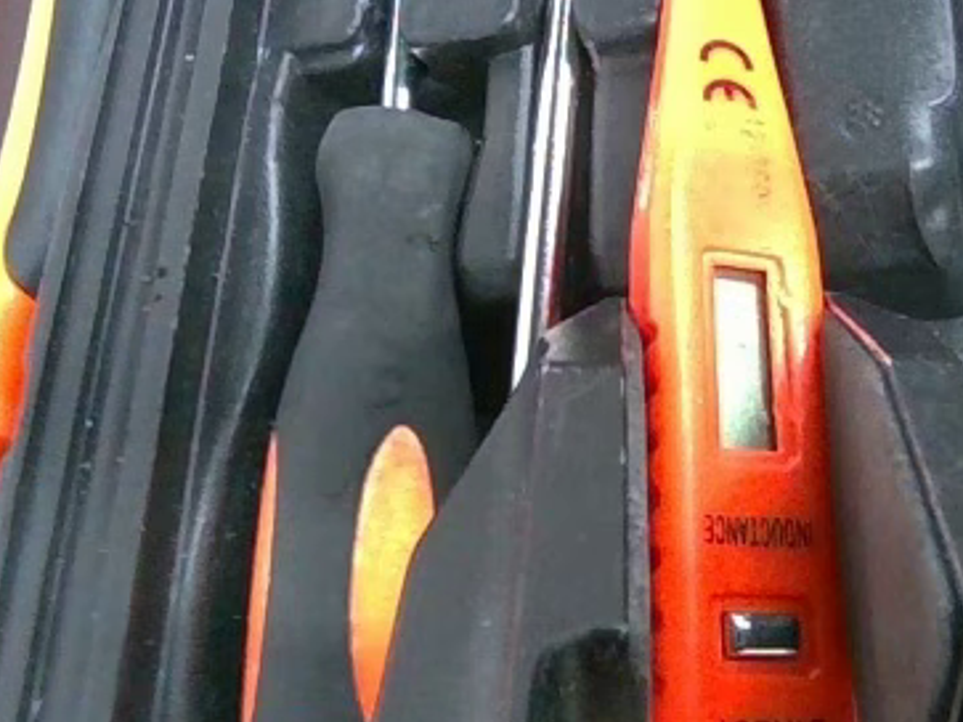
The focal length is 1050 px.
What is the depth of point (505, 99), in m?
0.121
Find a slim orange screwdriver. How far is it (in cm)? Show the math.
Position in the image: (744, 303)
Endpoints: (639, 327), (819, 319)
Apparent size = √((819 − 639)² + (327 − 319)²) = 180 px
Physical size ≈ 1.6 cm
Distance from the camera = focal length × physical size ÷ apparent size = 1050 × 1.6 ÷ 180 = 9.3 cm
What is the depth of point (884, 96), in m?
0.106
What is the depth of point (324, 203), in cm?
12.1
